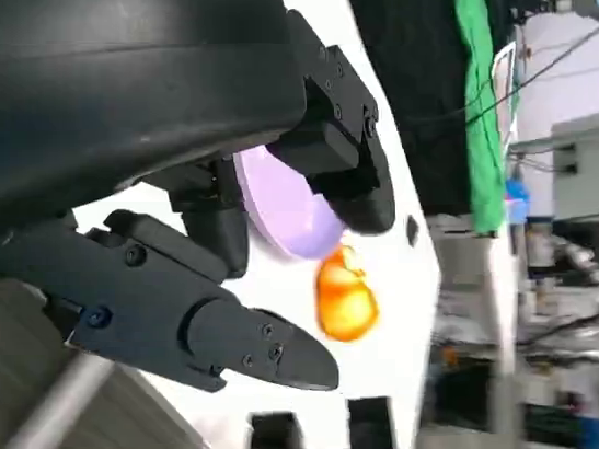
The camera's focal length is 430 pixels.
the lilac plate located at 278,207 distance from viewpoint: 0.39 m
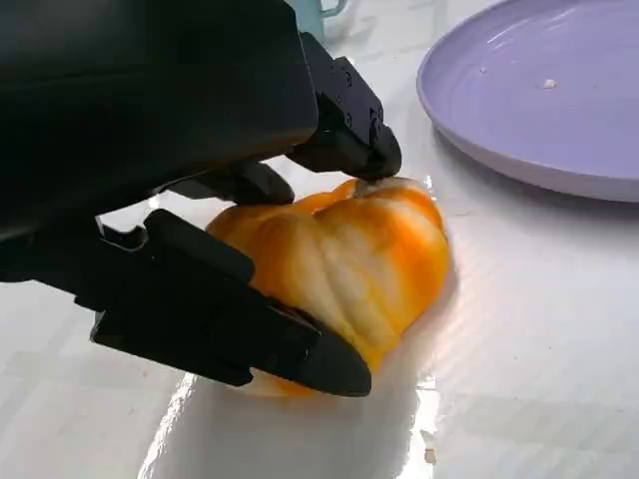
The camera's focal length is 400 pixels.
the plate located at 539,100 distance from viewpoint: 0.20 m
